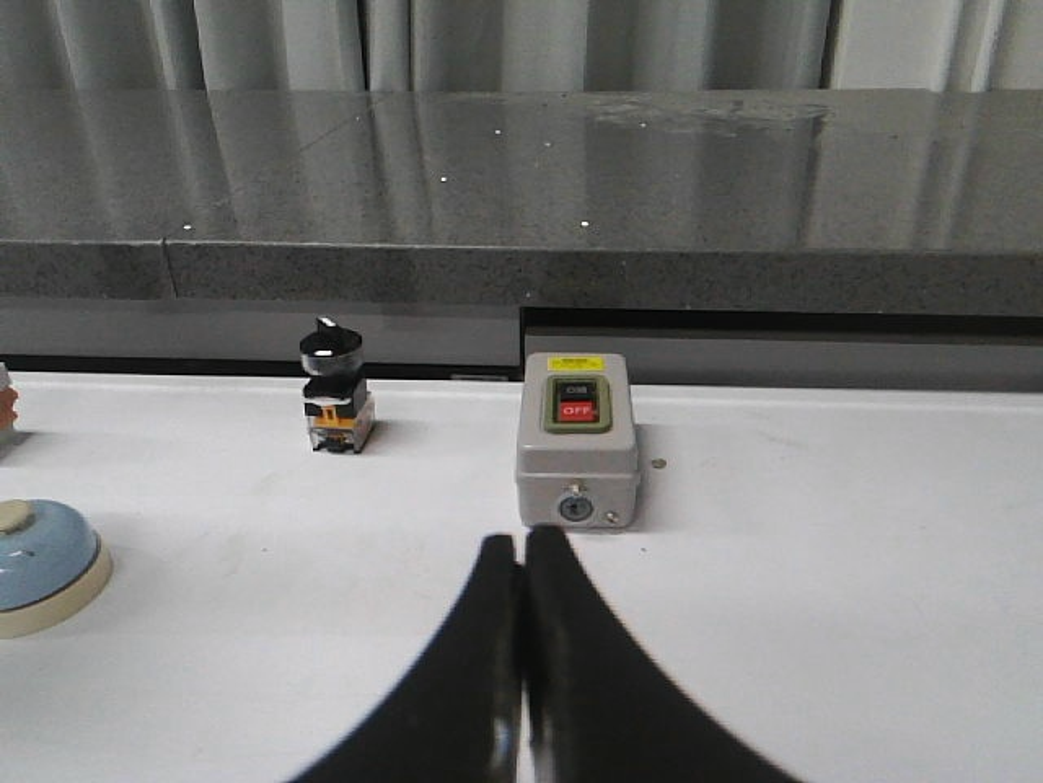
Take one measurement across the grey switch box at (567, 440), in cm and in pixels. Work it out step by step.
True size ≈ 5.7 cm
Edge pixels: (518, 439), (637, 442)
Size in the image = sqrt((637 - 518)^2 + (442 - 439)^2) = 119 px
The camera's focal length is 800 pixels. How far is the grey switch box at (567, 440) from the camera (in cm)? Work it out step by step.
Depth = focal length * true size / size in the image = 800 * 5.7 / 119 = 38.3 cm
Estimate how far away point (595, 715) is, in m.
0.07
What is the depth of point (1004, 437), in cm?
47.3
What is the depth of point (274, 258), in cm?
50.5
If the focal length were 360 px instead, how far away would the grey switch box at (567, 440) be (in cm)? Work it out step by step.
Depth = focal length * true size / size in the image = 360 * 5.7 / 119 = 17.2 cm
